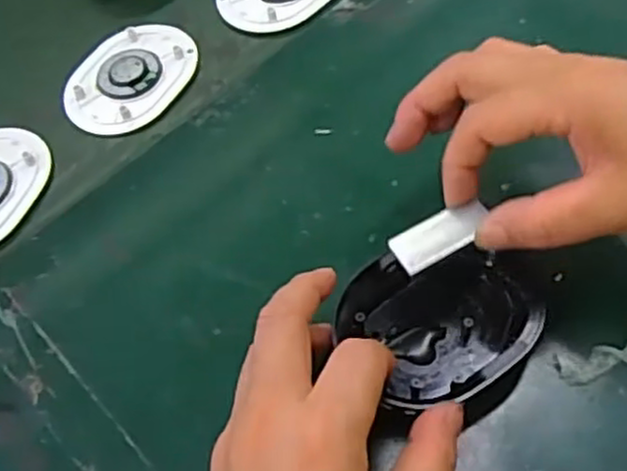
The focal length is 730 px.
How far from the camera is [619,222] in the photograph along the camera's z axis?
0.277 meters

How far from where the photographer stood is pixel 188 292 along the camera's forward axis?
358mm

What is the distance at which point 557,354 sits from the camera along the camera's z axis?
31.9 cm

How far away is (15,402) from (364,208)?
19.2cm

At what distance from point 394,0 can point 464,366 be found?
237 mm

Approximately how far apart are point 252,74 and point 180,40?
60 millimetres

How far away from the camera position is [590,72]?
28.3cm

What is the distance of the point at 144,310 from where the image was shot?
35.5 centimetres

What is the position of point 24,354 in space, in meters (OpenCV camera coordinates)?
(-0.140, 0.057, 0.348)

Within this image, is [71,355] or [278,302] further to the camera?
[71,355]

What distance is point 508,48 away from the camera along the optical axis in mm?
314

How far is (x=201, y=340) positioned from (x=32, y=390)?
83mm

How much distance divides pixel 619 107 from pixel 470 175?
61 mm

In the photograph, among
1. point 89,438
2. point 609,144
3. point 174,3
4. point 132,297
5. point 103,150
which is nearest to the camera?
point 609,144

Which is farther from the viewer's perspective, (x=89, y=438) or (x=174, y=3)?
(x=174, y=3)

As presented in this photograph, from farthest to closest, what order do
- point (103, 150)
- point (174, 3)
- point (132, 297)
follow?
point (174, 3)
point (103, 150)
point (132, 297)

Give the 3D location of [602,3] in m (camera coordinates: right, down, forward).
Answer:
(0.170, -0.137, 0.438)

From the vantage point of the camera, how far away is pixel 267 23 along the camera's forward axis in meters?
0.459

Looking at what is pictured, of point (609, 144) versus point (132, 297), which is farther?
point (132, 297)

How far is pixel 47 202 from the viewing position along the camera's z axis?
398 mm

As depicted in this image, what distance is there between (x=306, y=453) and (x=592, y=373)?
0.141 m

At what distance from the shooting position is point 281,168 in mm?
391

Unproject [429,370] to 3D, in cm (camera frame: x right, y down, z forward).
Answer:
(5.1, 5.9, 32.3)
